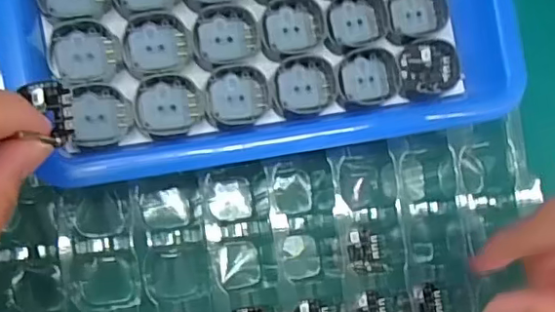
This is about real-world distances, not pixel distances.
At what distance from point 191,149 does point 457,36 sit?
0.14 m

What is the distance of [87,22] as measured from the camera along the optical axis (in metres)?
0.23

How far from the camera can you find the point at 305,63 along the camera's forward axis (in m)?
0.26

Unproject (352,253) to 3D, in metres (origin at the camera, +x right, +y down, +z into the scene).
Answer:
(0.037, 0.050, 0.284)

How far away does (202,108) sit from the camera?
243 millimetres

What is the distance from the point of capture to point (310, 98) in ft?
0.85

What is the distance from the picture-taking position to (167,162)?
24.7 cm

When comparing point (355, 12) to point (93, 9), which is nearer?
point (93, 9)

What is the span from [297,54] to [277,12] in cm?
2.1

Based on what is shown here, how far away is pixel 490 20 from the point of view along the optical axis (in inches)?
10.81

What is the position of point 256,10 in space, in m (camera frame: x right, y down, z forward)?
(-0.011, -0.063, 0.256)

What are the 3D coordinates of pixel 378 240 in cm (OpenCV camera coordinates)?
(5.0, 4.4, 28.9)

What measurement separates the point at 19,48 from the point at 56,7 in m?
0.03

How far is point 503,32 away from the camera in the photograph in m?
0.27

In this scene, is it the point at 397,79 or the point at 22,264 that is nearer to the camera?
the point at 22,264

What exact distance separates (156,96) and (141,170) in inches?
1.30

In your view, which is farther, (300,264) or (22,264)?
(300,264)

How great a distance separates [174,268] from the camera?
25.9cm

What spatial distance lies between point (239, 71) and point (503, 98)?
0.394ft

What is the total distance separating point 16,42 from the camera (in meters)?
0.21

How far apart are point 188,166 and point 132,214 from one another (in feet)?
0.12
